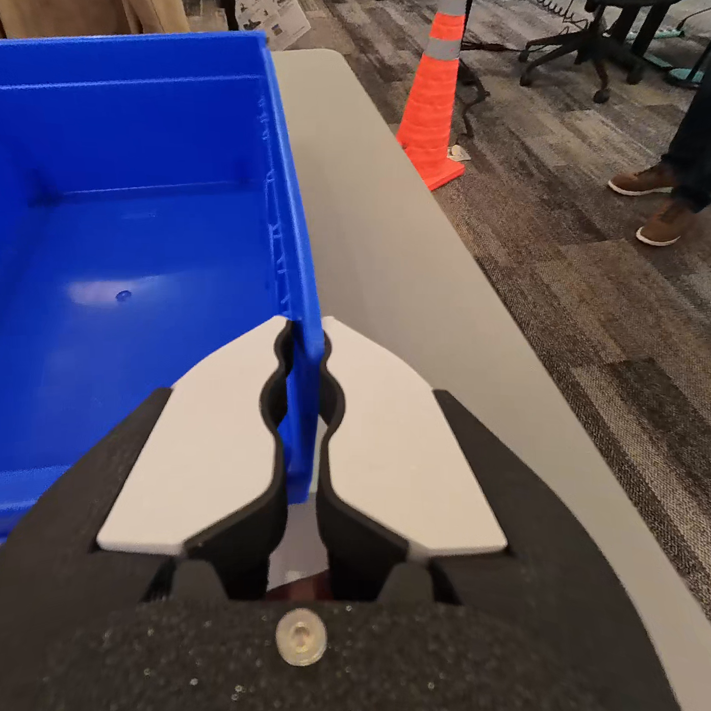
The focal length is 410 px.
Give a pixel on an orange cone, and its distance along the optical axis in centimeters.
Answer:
(437, 75), 146.1 centimeters

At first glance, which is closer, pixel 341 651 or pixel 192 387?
pixel 341 651

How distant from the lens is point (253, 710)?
0.043 metres

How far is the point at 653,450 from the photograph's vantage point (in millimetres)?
1081

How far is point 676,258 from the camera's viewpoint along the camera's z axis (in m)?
1.547

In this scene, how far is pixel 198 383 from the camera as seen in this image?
9.2 centimetres

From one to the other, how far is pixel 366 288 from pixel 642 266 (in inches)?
61.83

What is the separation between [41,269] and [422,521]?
30.4 centimetres

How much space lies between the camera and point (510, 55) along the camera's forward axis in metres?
2.708

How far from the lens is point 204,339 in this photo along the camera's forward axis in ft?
0.772

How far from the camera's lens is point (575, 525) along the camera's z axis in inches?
2.82

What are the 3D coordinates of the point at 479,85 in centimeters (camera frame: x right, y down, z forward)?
(64.4, -146.2, 231.2)

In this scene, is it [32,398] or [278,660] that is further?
[32,398]

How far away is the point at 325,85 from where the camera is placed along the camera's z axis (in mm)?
476

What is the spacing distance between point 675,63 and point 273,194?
143.85 inches

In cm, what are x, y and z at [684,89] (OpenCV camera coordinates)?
(177.8, -147.7, 250.7)

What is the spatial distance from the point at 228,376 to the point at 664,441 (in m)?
1.273
